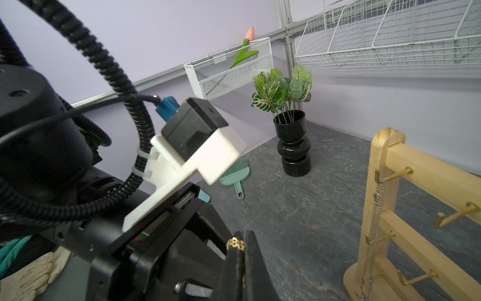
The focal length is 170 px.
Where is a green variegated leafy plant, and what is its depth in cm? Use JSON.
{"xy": [281, 91], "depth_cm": 42.6}
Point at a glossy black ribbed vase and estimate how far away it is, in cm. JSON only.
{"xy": [293, 144], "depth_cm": 49.8}
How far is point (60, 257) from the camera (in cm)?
53.5
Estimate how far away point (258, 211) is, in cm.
48.0
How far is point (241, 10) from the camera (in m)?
0.61
